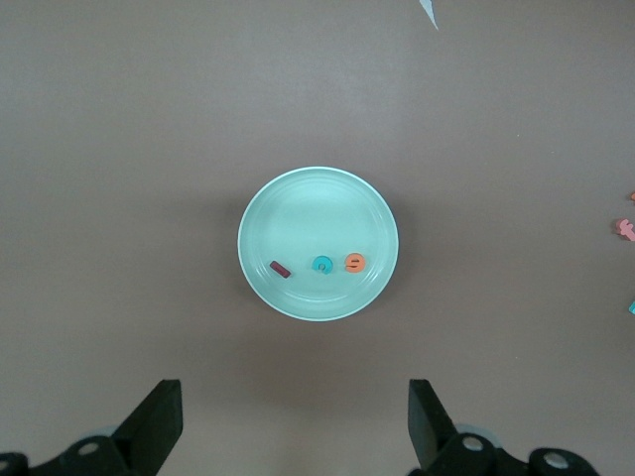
Question: In the direction the gripper is pointing, how far off is the green plate at column 298, row 213?
(a) 32.7 cm
(b) 57.9 cm
Answer: (a)

